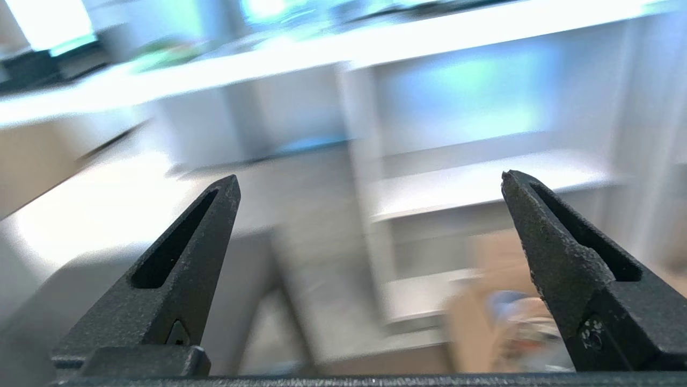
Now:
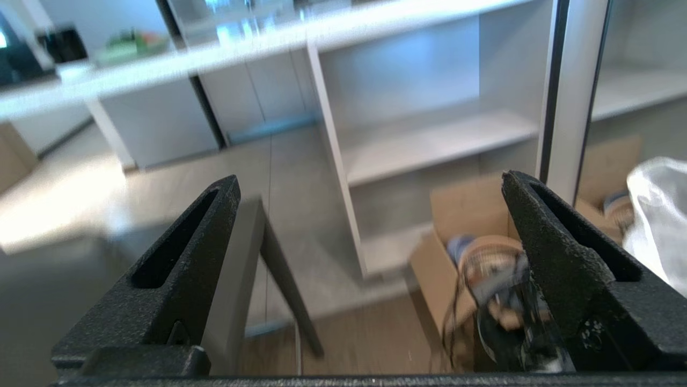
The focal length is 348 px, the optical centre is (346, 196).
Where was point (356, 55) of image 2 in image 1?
[406, 73]
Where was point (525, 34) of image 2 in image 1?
[606, 63]
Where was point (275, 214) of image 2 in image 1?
[301, 235]
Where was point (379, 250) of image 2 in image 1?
[408, 293]
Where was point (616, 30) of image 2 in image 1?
out of view
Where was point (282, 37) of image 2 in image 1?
[321, 49]
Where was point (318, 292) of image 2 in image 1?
[336, 331]
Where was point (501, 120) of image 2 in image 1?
[566, 160]
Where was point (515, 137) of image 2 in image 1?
[582, 184]
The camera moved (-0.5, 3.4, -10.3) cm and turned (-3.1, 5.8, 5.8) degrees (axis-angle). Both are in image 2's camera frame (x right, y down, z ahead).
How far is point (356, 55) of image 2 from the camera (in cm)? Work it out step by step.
Same point in image 1: (406, 73)
Lens distortion: small
With the camera's turn undone = (406, 73) rotated by (3.1, -5.8, -5.8) degrees = (357, 49)
Shift in y = 49 - 55 = -6 px, too small to triangulate
Depth: about 106.5 cm
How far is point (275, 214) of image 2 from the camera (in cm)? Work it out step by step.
Same point in image 1: (301, 235)
Lens distortion: small
With the camera's turn undone = (301, 235) rotated by (3.1, -5.8, -5.8) degrees = (268, 223)
Shift in y = 223 - 214 = 9 px, too small to triangulate
Depth: about 167.0 cm
